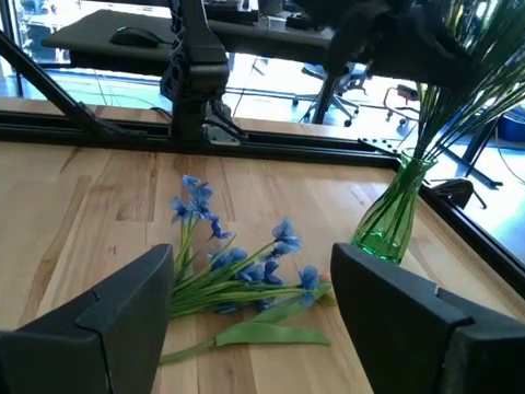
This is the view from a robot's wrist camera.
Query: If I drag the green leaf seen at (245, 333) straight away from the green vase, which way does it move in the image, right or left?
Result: left
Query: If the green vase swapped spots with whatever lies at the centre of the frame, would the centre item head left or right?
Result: right
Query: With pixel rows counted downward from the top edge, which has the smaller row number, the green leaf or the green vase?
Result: the green vase
